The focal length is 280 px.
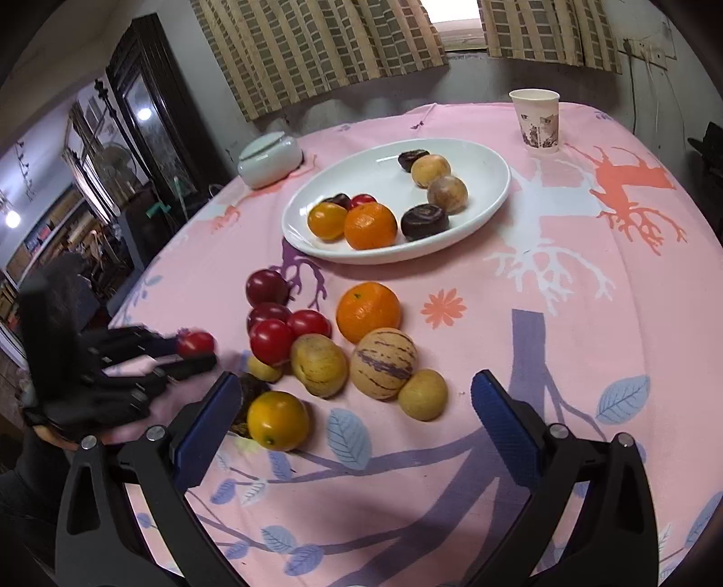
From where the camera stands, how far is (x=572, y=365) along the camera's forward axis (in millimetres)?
127

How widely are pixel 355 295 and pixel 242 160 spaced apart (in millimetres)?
456

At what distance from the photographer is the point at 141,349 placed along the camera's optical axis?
0.174m

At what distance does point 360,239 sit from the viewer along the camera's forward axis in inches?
8.87

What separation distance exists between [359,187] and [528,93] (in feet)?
0.944

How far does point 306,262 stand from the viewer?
265 millimetres

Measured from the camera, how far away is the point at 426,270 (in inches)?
8.66

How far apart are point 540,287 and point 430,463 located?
13.9cm

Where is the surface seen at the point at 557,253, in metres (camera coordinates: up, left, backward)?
(0.033, -0.158, -0.178)

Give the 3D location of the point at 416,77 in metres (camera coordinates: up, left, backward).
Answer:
(0.790, -0.211, -0.765)

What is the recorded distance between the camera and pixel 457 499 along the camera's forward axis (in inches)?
4.23

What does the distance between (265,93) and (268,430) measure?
47.17 inches

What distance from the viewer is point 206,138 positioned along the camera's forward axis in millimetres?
1201

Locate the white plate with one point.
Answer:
(488, 199)

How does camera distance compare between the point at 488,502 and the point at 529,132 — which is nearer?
the point at 488,502

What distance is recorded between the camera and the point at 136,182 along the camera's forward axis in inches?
57.81

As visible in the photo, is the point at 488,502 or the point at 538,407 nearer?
the point at 488,502
